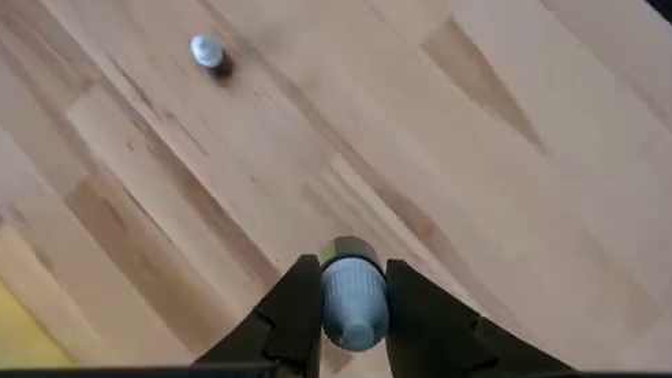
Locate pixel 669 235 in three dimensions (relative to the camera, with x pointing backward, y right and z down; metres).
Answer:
(-0.303, 0.227, 0.032)

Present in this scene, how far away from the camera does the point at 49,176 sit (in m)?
0.327

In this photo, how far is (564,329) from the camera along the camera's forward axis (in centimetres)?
30.1

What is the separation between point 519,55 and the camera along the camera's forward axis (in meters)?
0.317

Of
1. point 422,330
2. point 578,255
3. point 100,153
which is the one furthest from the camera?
point 100,153

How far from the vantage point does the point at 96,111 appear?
32.9 centimetres

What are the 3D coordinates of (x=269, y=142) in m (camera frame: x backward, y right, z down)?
(-0.321, -0.048, -0.033)

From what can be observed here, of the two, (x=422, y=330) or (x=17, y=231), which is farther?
(x=17, y=231)

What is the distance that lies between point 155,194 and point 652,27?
1.217 ft

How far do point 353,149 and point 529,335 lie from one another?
0.579ft

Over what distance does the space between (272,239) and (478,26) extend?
211mm

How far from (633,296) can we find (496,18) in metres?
0.214

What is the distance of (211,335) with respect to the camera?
31.1 cm

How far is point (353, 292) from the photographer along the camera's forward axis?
0.309 ft

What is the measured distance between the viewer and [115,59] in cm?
33.2

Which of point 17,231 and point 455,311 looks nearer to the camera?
point 455,311

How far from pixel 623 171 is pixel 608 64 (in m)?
0.075

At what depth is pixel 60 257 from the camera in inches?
12.65

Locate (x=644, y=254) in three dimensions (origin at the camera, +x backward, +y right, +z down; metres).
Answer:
(-0.303, 0.209, 0.045)

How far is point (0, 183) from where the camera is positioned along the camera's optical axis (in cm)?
32.8

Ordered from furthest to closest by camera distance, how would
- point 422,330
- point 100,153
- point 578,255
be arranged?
point 100,153, point 578,255, point 422,330

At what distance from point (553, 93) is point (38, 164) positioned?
381 mm

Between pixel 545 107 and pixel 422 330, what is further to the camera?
pixel 545 107
